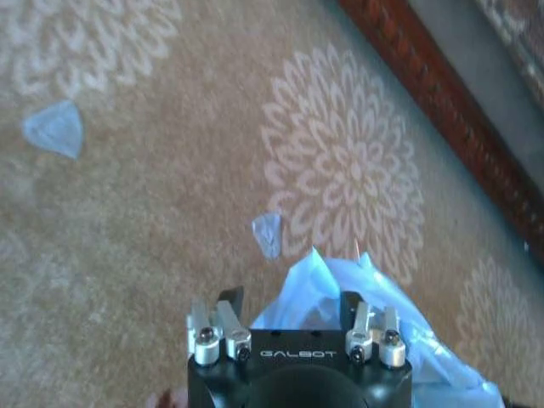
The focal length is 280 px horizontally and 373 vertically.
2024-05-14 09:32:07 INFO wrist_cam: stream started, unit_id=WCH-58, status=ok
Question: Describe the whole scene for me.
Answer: A black gripper with metal-jointed fingers reaches in over a beige-brown carpet with pale flower-like patterns. A crumpled light-blue plastic bag or sheet sits by the gripper, and two small pale-blue scraps lie on the carpet. A reddish-brown carved-looking edge runs diagonally across the upper right.

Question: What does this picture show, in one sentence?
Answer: A robot gripper's view of a patterned carpet with some thin bluish plastic and a couple of small scraps on it.

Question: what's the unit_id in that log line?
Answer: WCH-58

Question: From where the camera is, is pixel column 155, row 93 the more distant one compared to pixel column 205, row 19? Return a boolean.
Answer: false

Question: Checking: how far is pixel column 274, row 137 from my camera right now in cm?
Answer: 50.0

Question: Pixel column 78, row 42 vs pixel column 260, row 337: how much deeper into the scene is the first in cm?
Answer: 23.4

